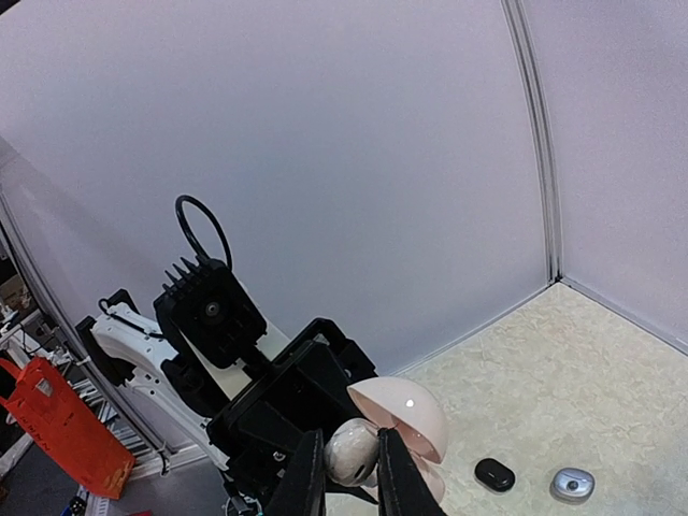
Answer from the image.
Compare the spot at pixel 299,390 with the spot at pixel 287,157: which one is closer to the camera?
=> the spot at pixel 299,390
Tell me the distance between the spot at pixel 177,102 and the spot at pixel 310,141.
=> 8.8 in
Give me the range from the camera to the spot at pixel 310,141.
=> 22.5 in
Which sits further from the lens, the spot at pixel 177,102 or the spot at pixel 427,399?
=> the spot at pixel 177,102
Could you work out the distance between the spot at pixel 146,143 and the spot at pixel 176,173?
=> 2.8 in
